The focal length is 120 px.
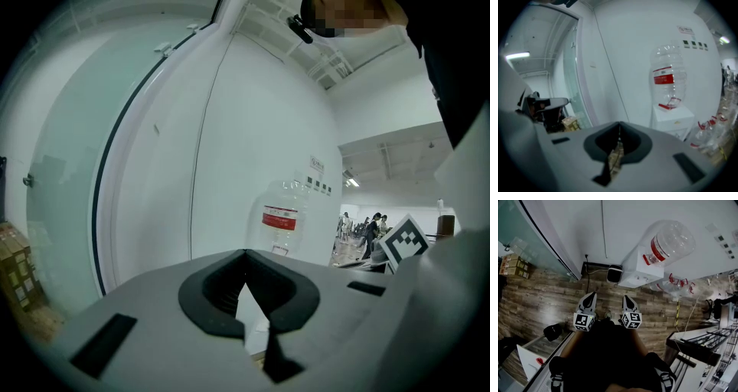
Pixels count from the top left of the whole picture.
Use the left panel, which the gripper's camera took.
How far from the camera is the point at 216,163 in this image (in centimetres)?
61.4

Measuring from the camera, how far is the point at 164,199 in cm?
50.5

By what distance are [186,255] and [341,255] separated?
13.775 ft

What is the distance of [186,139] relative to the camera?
55.1 centimetres

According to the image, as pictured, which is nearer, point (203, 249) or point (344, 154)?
point (203, 249)

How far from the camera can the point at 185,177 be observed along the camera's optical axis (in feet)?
1.804

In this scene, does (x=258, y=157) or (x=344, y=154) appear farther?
(x=344, y=154)

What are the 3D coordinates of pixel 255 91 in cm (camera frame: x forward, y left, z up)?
(72.1, -8.1, 81.3)

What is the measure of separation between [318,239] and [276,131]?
1.057 m

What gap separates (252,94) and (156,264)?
4.178 ft

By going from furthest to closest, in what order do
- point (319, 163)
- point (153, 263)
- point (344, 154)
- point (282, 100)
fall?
point (344, 154) → point (319, 163) → point (282, 100) → point (153, 263)

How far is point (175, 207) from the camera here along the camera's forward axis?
52.8 centimetres

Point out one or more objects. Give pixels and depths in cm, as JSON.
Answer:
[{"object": "bottle", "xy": [285, 218], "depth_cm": 52.2}]

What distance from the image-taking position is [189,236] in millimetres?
553

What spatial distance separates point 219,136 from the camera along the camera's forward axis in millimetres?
623

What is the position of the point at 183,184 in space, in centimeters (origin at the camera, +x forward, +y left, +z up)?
(54.6, 30.9, 5.3)

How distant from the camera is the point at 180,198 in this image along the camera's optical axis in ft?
1.770

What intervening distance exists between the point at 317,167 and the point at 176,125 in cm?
114.8
